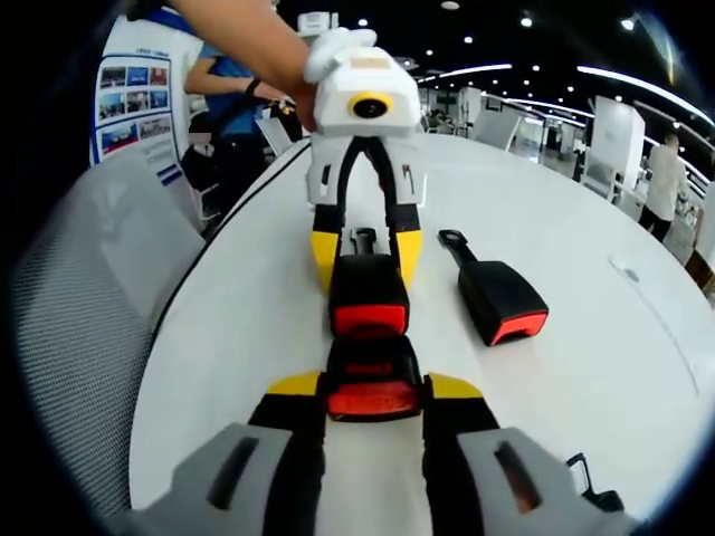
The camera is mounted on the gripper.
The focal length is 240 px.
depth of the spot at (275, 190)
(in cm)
42.9
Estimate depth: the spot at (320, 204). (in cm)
17.7
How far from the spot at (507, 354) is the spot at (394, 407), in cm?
9.3
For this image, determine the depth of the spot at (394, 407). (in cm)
10.0
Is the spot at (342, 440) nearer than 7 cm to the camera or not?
no
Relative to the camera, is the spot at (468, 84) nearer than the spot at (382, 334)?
no
